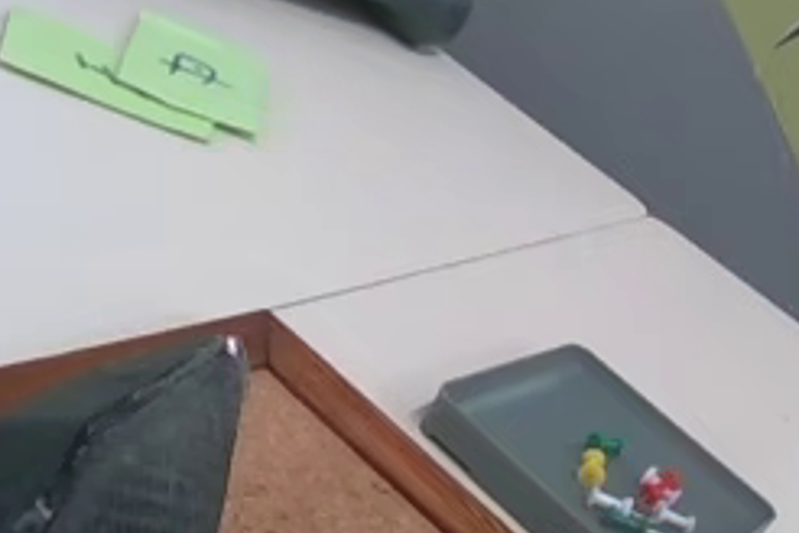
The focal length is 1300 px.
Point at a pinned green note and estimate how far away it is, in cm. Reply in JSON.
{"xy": [202, 76], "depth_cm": 51.2}
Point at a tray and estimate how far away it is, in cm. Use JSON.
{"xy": [511, 420], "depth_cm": 39.0}
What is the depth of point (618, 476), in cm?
39.6
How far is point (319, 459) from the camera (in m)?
0.309
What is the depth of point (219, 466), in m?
0.098
